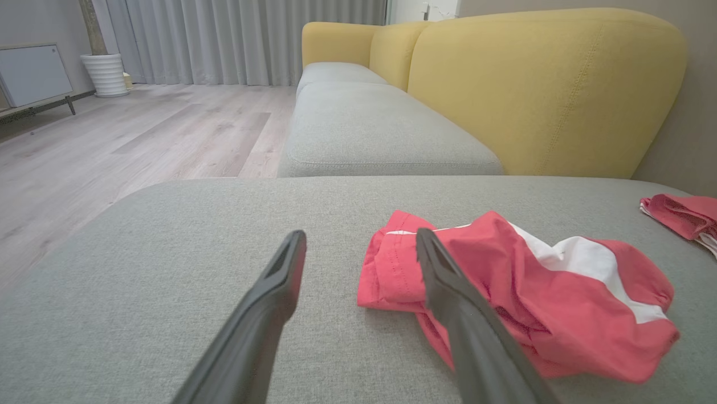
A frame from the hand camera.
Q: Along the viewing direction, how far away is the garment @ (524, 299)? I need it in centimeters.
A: 18 centimeters
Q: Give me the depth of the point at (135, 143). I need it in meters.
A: 1.58 meters
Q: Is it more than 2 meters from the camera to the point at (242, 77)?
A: yes
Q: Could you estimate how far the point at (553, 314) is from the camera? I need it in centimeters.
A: 20 centimeters
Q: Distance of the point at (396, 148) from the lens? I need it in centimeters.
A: 68 centimeters
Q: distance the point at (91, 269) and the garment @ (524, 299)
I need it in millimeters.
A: 390 millimeters
